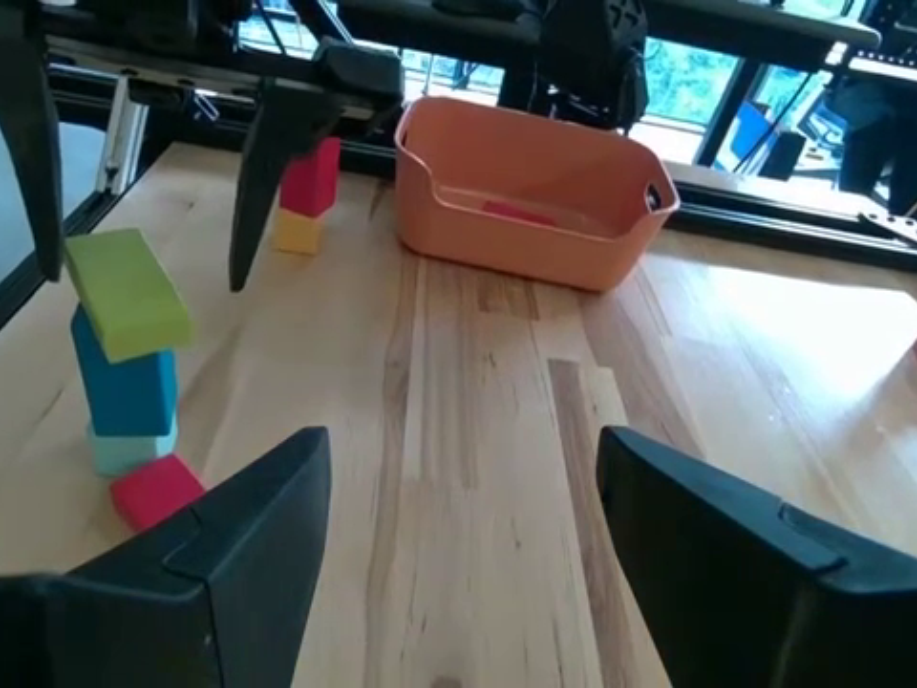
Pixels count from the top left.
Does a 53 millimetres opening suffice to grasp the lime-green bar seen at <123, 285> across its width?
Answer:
yes
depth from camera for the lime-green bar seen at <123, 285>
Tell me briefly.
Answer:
Estimated at 220 millimetres.
